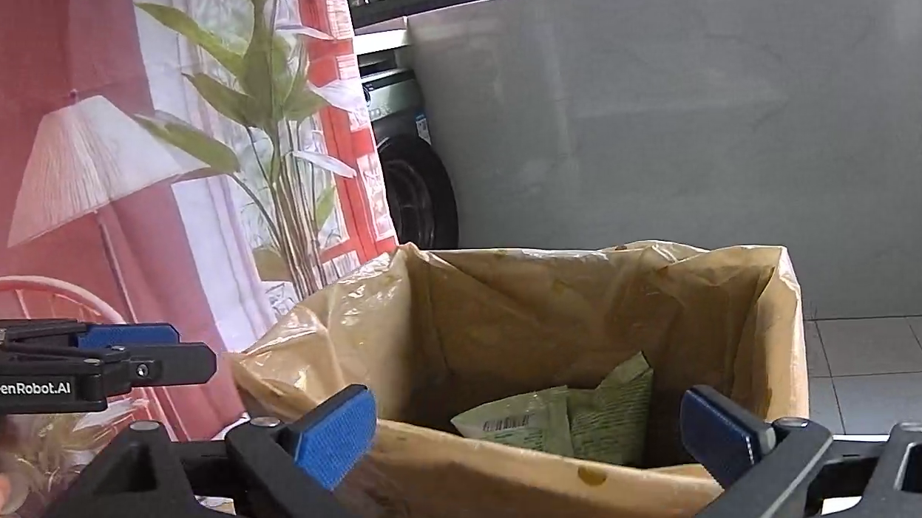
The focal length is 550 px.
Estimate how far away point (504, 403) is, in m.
0.40
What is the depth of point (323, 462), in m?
0.10
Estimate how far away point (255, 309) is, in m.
0.69
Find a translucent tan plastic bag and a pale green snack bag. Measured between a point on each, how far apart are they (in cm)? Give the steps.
Translucent tan plastic bag: at (445, 334), depth ≈ 44.9 cm
Pale green snack bag: at (609, 417), depth ≈ 37.3 cm
Gap across the image ≈ 13.4 cm
Depth gap = 44.9 - 37.3 = 7.6 cm
Distance = sqrt(gap across the image^2 + depth gap^2) = sqrt(13.4^2 + 7.6^2) = 15.4 cm
